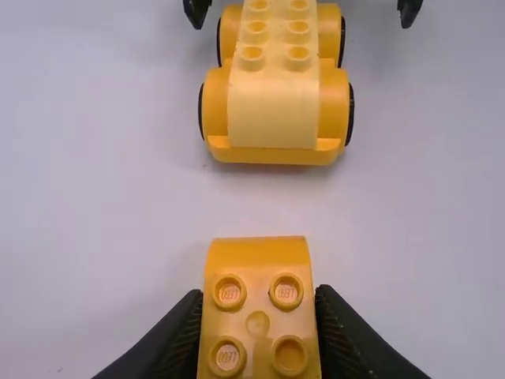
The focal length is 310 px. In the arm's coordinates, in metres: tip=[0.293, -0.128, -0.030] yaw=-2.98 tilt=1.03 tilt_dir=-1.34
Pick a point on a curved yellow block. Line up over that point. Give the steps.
Curved yellow block: at (256, 260)
Where the gripper would land: (260, 304)
Offset right in the picture ≈ 0.000 m
Offset up in the picture ≈ 0.010 m
Picture right, in the arm's axes = (cos(yaw), sin(yaw)) = (cos(-2.98), sin(-2.98)) = (-0.987, -0.161)
Picture up, in the arm's axes = (-sin(yaw), cos(yaw)) = (0.161, -0.987)
Move = offset right * picture right + offset up * picture up = 0.000 * (-0.987, -0.161) + 0.010 * (0.161, -0.987) = (0.002, -0.010) m
New position = tip + move = (0.293, -0.128) + (0.002, -0.010) = (0.295, -0.138) m
Length of the move = sqrt(0.002^2 + (-0.010)^2) = 0.010 m
Lined up to begin with (within 0.02 m)? 0.010 < 0.02, so yes
